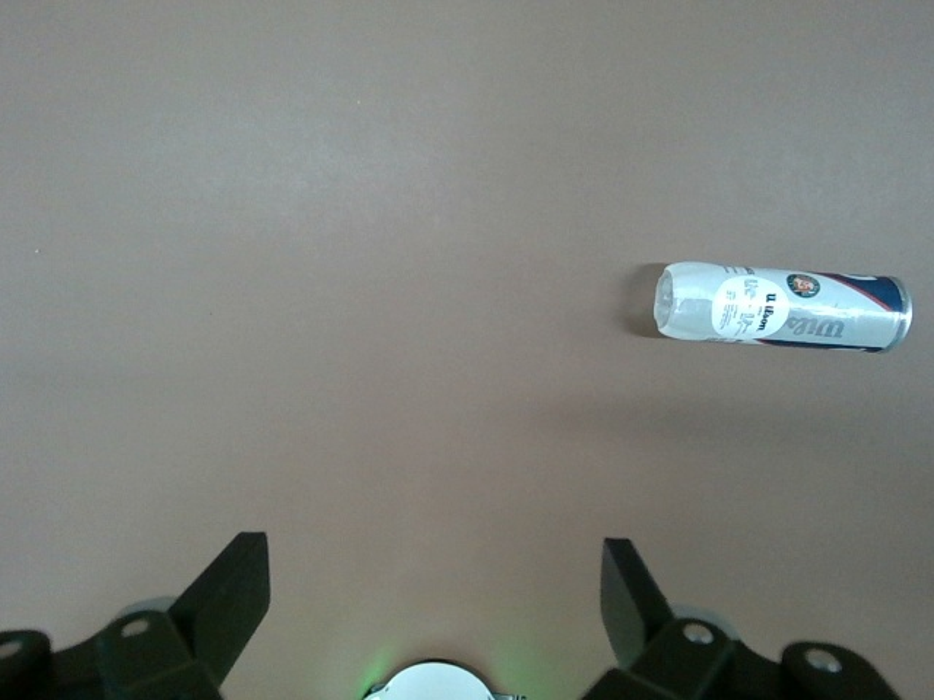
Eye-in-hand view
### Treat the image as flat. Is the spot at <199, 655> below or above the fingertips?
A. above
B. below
B

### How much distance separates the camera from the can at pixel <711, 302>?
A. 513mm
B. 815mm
A

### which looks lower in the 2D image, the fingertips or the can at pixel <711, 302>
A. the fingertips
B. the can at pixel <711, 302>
A

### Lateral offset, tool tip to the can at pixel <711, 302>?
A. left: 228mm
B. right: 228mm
B

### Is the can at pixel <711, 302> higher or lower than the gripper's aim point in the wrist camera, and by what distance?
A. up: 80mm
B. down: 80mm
A

